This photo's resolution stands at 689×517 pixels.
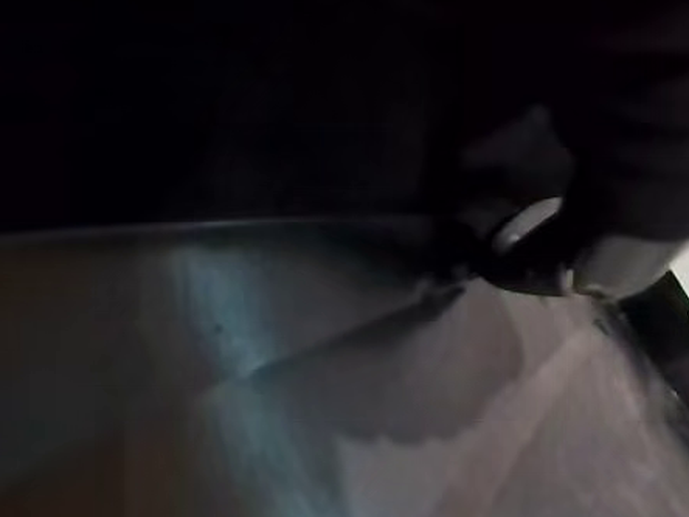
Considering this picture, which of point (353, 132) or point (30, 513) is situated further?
point (353, 132)

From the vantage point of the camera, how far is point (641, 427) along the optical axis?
0.132 meters

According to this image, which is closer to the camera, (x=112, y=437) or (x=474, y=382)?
(x=112, y=437)

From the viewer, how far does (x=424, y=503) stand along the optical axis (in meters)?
0.066

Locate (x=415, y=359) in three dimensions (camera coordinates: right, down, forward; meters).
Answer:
(0.012, 0.017, 0.080)

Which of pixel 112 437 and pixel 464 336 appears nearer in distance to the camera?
pixel 112 437

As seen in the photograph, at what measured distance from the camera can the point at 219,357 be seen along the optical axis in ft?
0.179

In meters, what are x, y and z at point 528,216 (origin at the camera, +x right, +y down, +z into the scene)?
(0.030, -0.007, 0.081)

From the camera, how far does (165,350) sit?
50mm

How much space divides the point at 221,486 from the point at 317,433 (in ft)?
0.051

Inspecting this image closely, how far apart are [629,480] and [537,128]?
3.57 inches

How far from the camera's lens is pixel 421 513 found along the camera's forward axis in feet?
0.211

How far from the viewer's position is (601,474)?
0.103m

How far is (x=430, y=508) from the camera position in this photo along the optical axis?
0.217 feet

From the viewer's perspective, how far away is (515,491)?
0.082m

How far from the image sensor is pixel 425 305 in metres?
0.088

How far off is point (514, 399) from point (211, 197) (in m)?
0.073

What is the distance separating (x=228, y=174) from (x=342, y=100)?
1.9 cm

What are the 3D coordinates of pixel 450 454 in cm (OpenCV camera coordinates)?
(1.8, 3.2, 7.6)

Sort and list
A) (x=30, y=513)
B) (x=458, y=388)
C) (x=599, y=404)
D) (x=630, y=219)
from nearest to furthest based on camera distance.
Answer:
(x=30, y=513)
(x=630, y=219)
(x=458, y=388)
(x=599, y=404)

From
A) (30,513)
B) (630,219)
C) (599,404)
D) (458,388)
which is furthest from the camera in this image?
(599,404)

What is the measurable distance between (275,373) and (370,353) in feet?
0.061

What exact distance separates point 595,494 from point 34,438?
0.105 m
